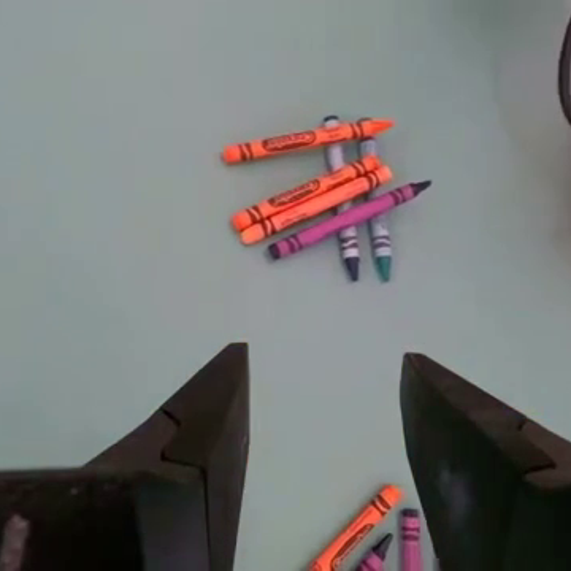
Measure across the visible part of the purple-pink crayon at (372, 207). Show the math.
Real span ≈ 9.5 cm
Edge pixels: (269, 254), (430, 182)
Apparent span = √((430 - 269)² + (254 - 182)²) = 176 px
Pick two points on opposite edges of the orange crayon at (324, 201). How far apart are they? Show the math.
Real span ≈ 8.7 cm
Edge pixels: (241, 239), (390, 172)
Apparent span = √((390 - 241)² + (239 - 172)²) = 163 px
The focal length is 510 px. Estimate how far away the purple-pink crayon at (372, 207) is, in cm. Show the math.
Depth = focal length × real span / apparent span = 510 × 9.5 / 176 = 27.5 cm
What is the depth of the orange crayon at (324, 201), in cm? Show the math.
Depth = focal length × real span / apparent span = 510 × 8.7 / 163 = 27.2 cm
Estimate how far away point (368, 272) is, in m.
0.279
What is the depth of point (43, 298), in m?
0.237
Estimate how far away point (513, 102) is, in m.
0.326
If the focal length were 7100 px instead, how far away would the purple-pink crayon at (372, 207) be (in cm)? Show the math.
Depth = focal length × real span / apparent span = 7100 × 9.5 / 176 = 383.2 cm
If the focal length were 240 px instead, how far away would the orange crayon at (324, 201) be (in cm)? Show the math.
Depth = focal length × real span / apparent span = 240 × 8.7 / 163 = 12.8 cm
